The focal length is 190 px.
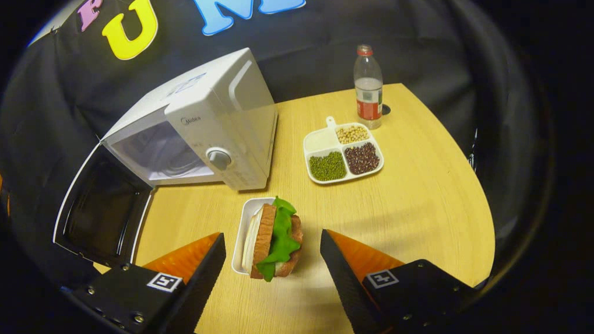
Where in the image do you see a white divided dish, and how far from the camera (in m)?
(341,155), 0.372 m

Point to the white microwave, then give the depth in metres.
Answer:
(213,118), 0.224 metres

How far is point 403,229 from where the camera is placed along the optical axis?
255 mm

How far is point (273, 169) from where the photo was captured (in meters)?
0.416

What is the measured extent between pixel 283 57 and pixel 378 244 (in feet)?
1.942

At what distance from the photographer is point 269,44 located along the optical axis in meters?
0.443

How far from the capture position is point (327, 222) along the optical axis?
0.304 meters

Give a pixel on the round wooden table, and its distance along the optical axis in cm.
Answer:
[420, 205], 27.0 cm

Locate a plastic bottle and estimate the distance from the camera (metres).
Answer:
(368, 88), 0.329 metres

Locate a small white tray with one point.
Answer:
[245,228]

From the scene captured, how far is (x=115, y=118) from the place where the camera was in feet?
1.612

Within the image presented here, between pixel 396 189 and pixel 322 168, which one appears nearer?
pixel 396 189

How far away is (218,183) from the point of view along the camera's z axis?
43.1cm

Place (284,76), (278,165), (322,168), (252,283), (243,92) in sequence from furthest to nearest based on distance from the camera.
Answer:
(284,76)
(278,165)
(322,168)
(243,92)
(252,283)

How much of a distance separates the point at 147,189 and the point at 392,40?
0.962 metres

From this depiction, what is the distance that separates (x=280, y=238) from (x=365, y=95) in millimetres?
338

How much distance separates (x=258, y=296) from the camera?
9.16 inches

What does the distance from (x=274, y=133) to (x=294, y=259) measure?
350mm

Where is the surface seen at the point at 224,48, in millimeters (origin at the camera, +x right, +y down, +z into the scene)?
(-212, -420, 435)

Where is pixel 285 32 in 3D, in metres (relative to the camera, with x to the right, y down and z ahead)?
(-0.014, -0.445, 0.415)

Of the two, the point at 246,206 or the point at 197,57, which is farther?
the point at 197,57

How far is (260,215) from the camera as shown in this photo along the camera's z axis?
0.212 metres
